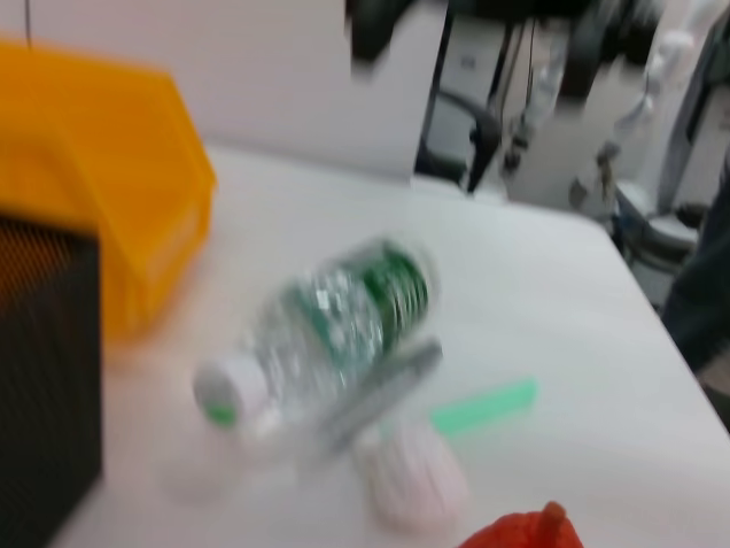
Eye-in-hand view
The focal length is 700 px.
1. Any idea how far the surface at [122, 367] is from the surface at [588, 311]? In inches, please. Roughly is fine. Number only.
13
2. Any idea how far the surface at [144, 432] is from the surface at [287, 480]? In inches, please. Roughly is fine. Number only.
3
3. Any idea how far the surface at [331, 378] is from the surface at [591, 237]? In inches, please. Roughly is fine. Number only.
16
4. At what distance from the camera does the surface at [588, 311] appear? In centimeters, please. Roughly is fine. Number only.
52
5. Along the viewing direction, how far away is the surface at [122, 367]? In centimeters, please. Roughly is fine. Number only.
37
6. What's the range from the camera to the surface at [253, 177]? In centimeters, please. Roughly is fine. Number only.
65
